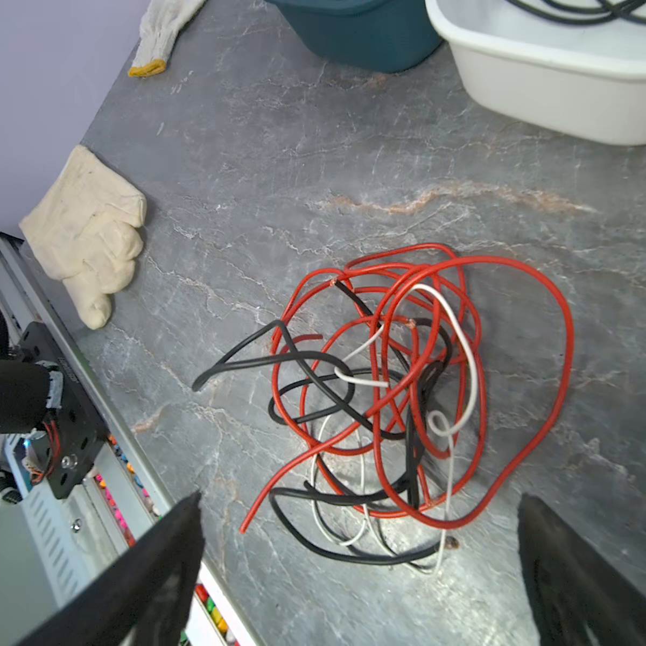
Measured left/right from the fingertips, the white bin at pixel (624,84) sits 11.2 cm to the right.
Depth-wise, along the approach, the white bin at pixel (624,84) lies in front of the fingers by 11.1 cm.
